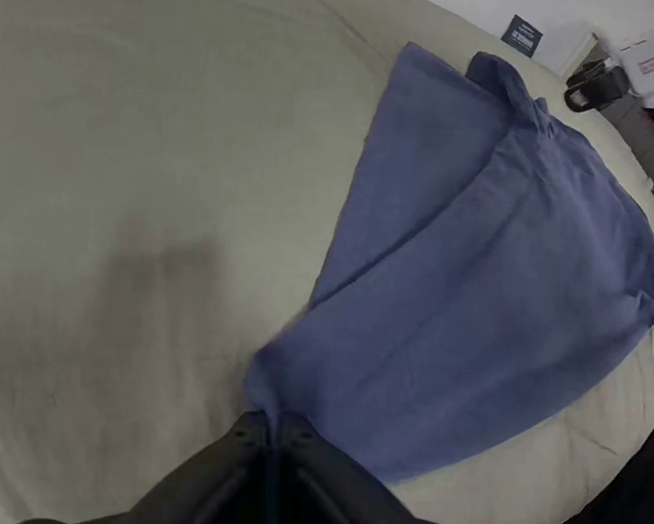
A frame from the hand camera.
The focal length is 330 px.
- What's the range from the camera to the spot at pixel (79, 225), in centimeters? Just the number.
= 11.9
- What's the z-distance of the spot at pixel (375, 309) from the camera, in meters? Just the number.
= 0.155
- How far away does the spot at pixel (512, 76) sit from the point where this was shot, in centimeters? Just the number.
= 32.6
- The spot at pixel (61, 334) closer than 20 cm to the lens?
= Yes.
